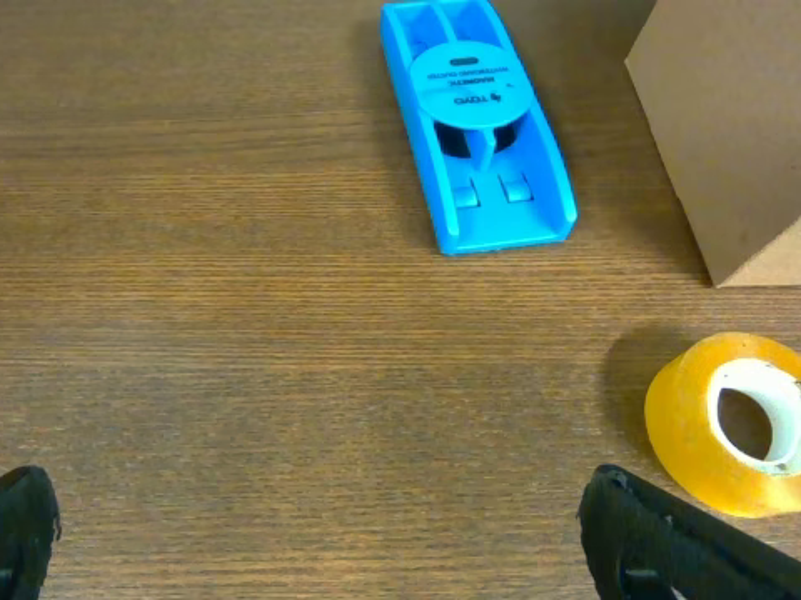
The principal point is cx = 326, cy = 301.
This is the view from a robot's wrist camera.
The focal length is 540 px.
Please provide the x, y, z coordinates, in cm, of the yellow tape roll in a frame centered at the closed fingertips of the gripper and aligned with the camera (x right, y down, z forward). 14.0, 2.0, 6.4
